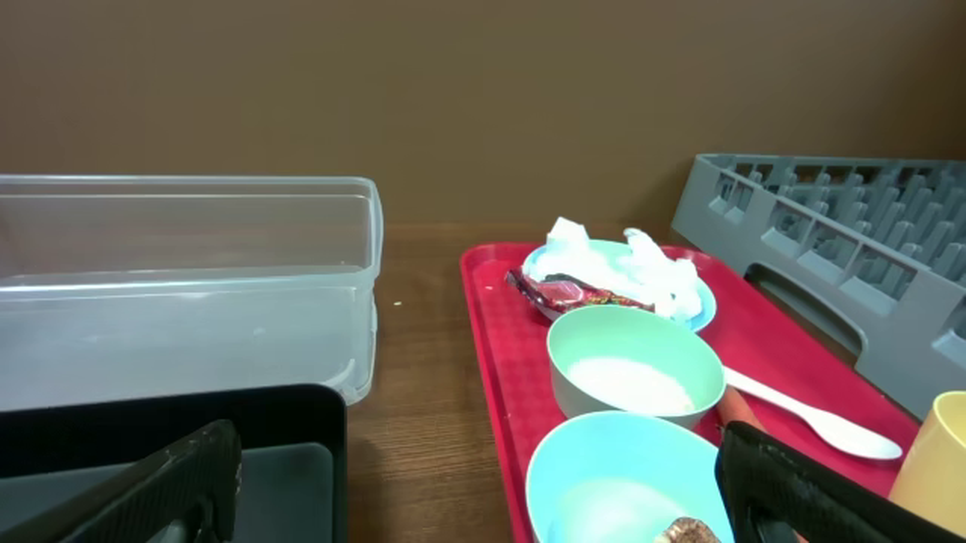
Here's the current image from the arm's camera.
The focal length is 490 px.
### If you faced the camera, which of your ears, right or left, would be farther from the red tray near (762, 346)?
right

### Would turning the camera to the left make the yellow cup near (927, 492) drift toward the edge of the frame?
yes

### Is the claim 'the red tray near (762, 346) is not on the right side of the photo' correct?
no

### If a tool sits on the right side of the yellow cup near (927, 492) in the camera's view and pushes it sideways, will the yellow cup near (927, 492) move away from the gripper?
no

